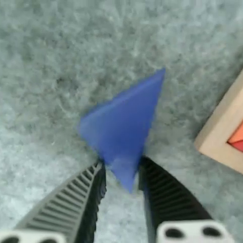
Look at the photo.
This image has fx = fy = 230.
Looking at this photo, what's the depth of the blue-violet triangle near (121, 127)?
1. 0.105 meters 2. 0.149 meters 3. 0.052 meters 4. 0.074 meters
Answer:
1. 0.105 meters
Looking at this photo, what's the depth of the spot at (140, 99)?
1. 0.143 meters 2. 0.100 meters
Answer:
2. 0.100 meters
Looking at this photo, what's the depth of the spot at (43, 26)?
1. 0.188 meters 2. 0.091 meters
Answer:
2. 0.091 meters
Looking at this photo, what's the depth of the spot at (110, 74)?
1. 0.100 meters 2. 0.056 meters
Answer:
1. 0.100 meters
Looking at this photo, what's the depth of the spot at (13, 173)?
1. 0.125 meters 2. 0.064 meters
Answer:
1. 0.125 meters
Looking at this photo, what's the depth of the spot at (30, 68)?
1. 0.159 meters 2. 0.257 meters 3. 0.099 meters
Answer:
3. 0.099 meters
